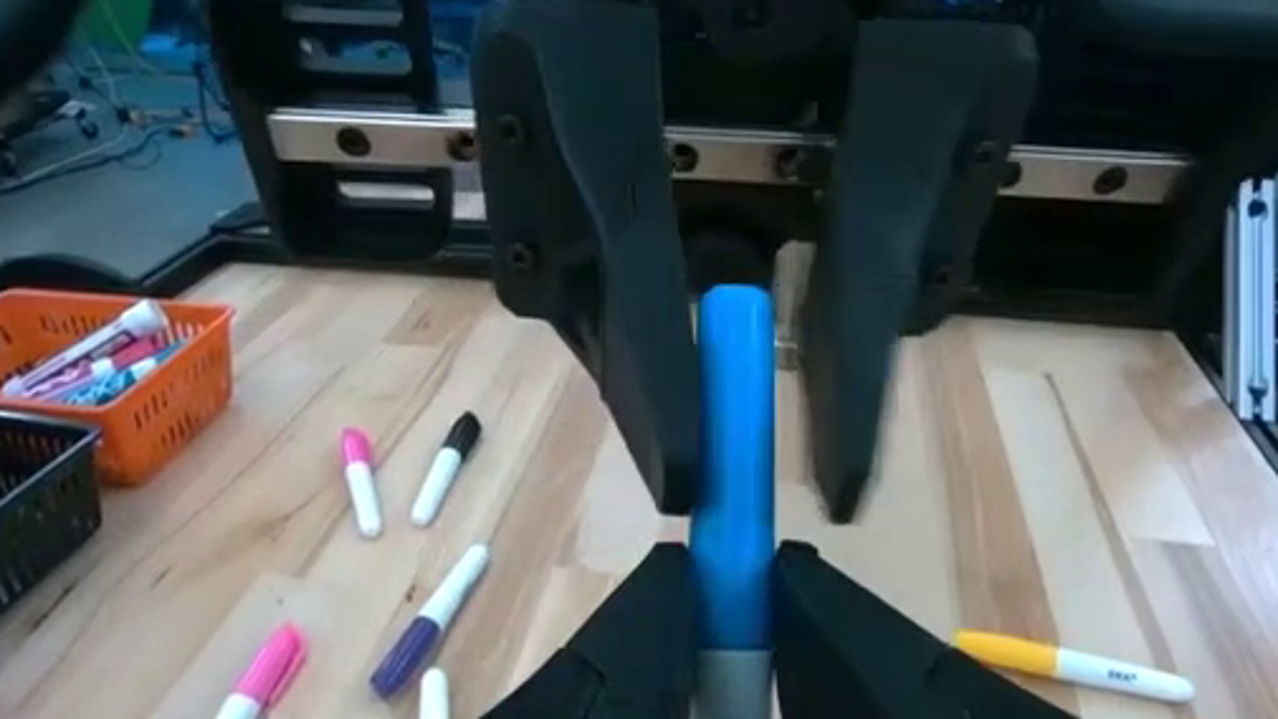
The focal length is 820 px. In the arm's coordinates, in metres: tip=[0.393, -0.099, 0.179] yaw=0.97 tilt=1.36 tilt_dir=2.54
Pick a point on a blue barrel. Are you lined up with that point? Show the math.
Blue barrel: at (732, 462)
Going straight down, the gripper lands at: (736, 586)
Error right in the picture ~ -0.001 m
Error up in the picture ~ 0.004 m
Picture right, in the arm's axes = (cos(yaw), sin(yaw)) = (cos(0.97), sin(0.97)) = (0.565, 0.825)
Picture up, in the arm's axes = (-sin(yaw), cos(yaw)) = (-0.825, 0.565)
Move = error right * picture right + error up * picture up = -0.001 * (0.565, 0.825) + 0.004 * (-0.825, 0.565) = (-0.004, 0.001) m
New position = tip + move = (0.393, -0.099) + (-0.004, 0.001) = (0.389, -0.098) m
Distance to move = sqrt((-0.004)**2 + 0.001**2) = 0.004 m
Lined up (within 0.02 m)? 0.004 < 0.02, so yes
